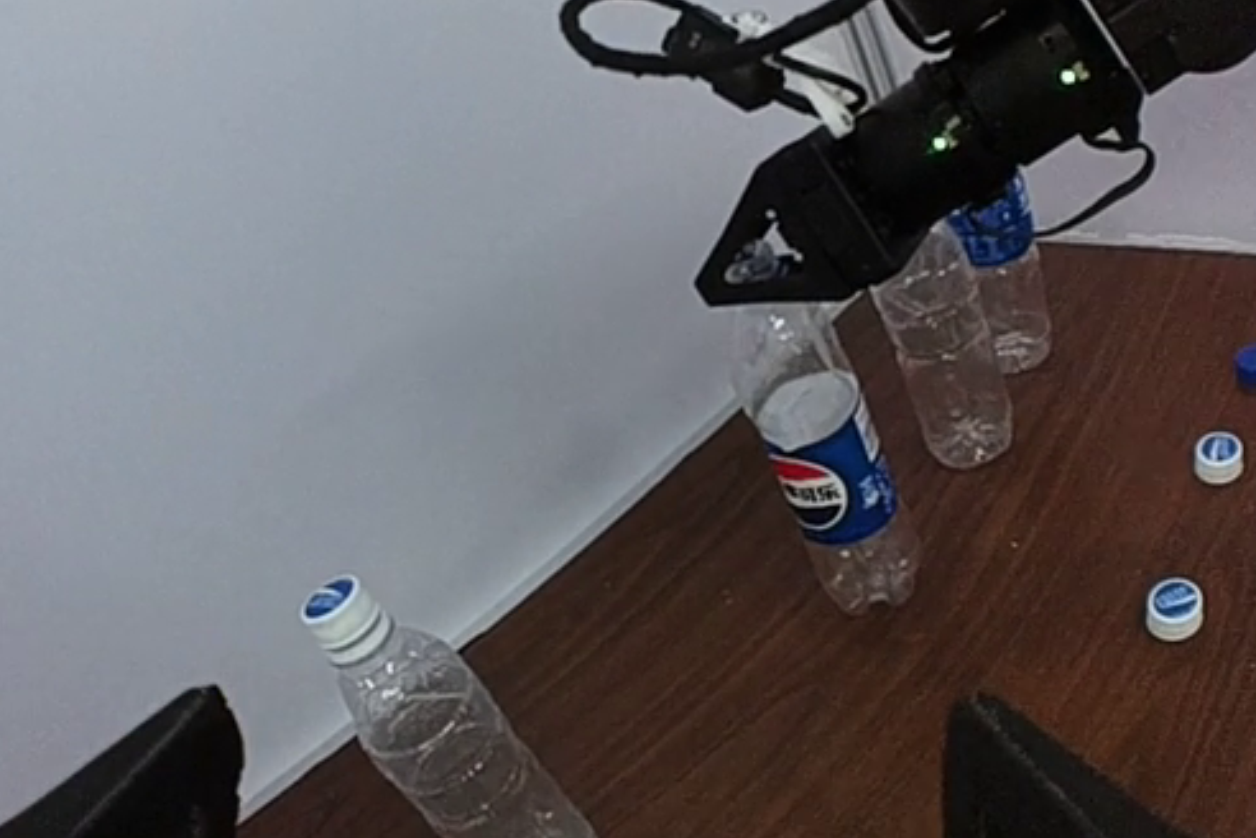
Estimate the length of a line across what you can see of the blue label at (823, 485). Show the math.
Physical span ≈ 5.5 cm
Opposite edges: (786, 500), (883, 461)
Span in pixels = √((883 − 786)² + (500 − 461)²) = 105 px
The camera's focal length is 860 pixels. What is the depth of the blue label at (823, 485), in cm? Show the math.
Depth = focal length × physical span / span in pixels = 860 × 5.5 / 105 = 45.0 cm
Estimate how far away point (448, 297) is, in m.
0.606
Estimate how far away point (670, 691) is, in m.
0.480
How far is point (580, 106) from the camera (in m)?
0.654
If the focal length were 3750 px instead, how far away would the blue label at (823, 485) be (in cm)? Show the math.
Depth = focal length × physical span / span in pixels = 3750 × 5.5 / 105 = 196.4 cm
